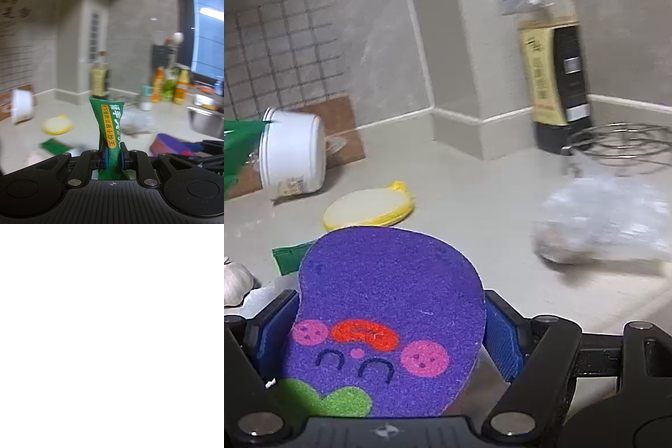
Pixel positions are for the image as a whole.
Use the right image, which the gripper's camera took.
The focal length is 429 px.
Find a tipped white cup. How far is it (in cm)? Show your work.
Location: (294, 158)
Edge pixels: (292, 112), (292, 195)
Size in the image = 195 − 112 = 83 px
Actual size ≈ 12.2 cm
Depth = focal length × actual size / size in the image = 429 × 12.2 / 83 = 63.1 cm
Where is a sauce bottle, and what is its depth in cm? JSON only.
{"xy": [555, 84], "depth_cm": 52.4}
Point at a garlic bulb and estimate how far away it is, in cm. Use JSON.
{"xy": [228, 281], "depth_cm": 36.7}
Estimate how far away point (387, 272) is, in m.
0.125
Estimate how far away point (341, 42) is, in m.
0.709
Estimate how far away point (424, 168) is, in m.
0.633
